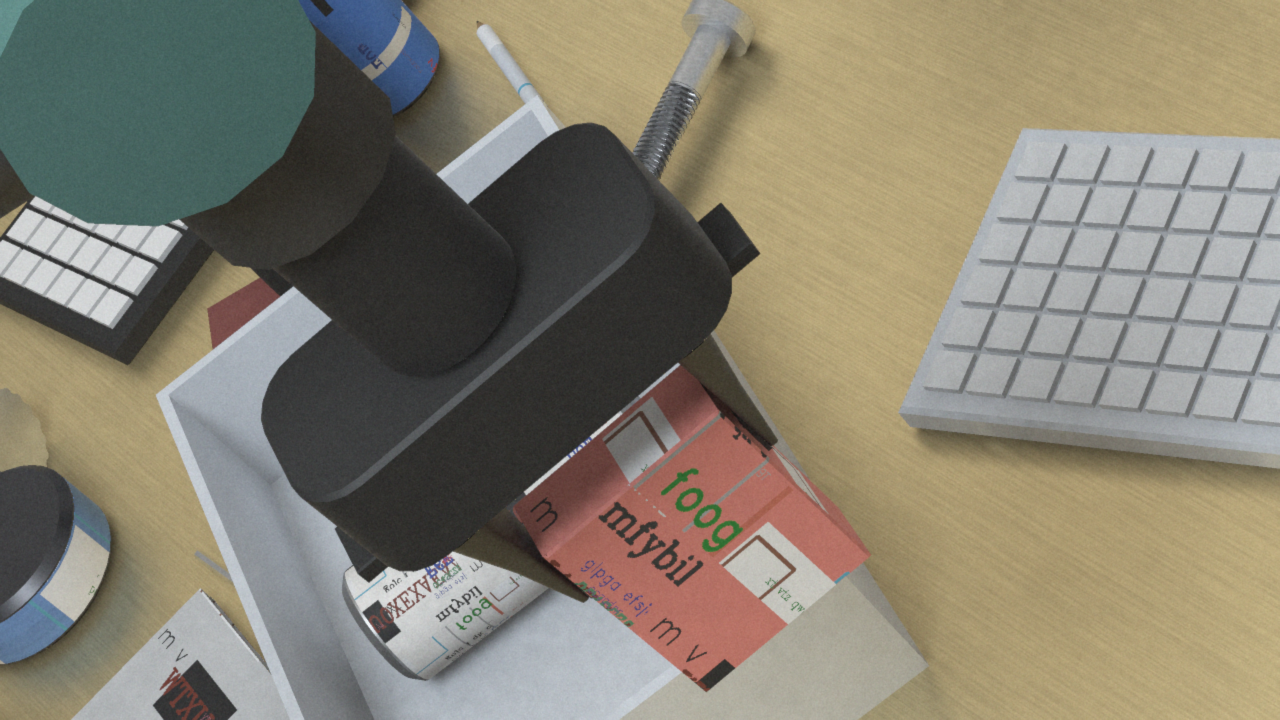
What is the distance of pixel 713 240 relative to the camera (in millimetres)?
830

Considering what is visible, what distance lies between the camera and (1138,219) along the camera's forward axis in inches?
47.21

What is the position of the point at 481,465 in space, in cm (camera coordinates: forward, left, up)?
(80.7, 3.9, -2.6)

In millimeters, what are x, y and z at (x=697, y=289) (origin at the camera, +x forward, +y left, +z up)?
(804, -14, 17)

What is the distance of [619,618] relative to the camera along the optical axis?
2.897 ft

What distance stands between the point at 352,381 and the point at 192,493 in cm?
61.9

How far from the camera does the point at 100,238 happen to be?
153.5cm

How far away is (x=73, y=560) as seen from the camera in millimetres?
1398

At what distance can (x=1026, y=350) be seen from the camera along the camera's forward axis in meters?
1.20

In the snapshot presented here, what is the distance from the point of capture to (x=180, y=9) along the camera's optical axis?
682 mm

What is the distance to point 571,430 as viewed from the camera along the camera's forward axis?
0.81m

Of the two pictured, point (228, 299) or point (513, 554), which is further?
point (228, 299)

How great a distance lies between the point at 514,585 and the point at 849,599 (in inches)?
6.68

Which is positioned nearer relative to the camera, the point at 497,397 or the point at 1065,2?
the point at 497,397

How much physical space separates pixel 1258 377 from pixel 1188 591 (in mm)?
80

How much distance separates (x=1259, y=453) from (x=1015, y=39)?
0.843 feet

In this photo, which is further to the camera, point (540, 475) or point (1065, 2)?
point (1065, 2)
